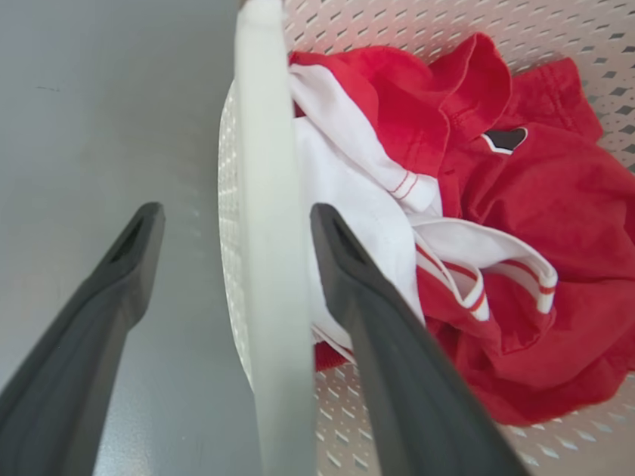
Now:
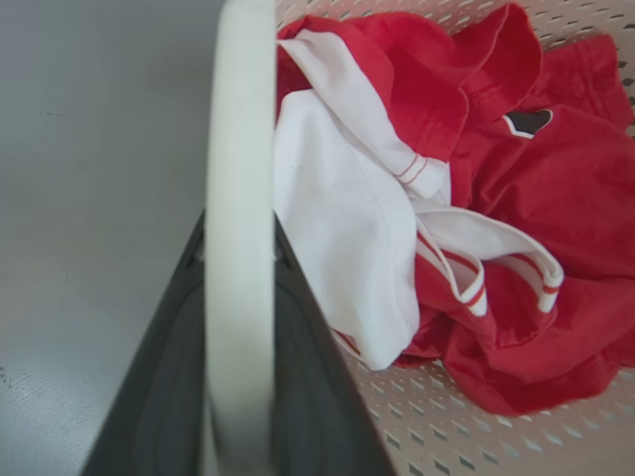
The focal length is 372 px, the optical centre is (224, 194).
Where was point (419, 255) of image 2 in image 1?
moved
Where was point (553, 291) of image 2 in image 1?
moved
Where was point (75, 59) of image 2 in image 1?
[80, 32]
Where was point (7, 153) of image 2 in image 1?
out of view
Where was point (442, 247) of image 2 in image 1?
moved
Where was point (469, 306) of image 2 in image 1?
moved
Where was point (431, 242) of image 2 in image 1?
moved
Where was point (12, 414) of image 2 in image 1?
out of view
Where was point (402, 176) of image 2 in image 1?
moved
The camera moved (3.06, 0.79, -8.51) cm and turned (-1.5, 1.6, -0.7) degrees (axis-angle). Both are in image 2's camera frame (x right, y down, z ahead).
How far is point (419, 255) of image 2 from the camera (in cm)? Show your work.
Match in image 1: it moved, so can't triangulate
Depth ≈ 16.2 cm
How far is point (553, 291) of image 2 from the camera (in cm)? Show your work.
Match in image 1: it moved, so can't triangulate
Depth ≈ 15.1 cm
